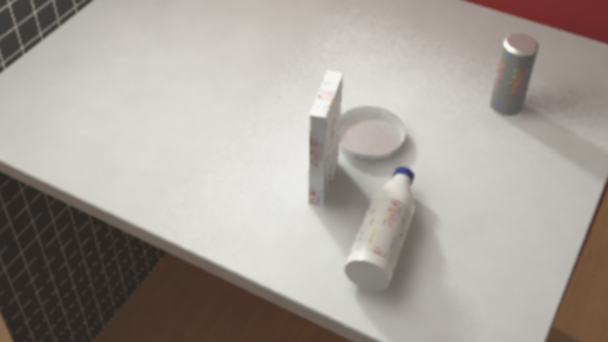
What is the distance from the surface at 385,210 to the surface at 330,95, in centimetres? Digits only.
17
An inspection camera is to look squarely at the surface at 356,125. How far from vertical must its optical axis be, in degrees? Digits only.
1
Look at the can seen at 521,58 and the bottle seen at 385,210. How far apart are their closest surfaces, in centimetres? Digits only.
23
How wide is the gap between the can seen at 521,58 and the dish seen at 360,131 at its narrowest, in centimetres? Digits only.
16
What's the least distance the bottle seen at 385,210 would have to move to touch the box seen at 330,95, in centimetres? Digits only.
7
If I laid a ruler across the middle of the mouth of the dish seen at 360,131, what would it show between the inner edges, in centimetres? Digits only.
11
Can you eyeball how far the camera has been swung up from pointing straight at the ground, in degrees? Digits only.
43
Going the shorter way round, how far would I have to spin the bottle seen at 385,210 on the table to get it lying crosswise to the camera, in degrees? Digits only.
70
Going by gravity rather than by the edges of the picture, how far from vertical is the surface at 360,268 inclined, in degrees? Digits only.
1
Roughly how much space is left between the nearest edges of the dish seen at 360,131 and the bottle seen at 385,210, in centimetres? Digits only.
5
